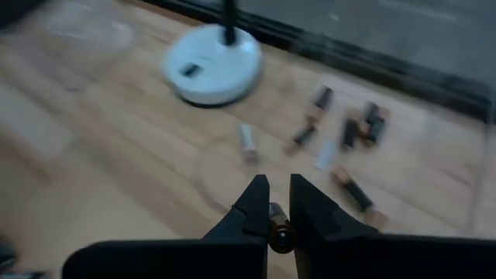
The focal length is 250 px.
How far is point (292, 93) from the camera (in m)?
0.320
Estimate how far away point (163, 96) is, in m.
0.337
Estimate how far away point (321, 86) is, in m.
0.321
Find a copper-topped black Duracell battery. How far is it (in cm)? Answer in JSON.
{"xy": [342, 177], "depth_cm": 24.8}
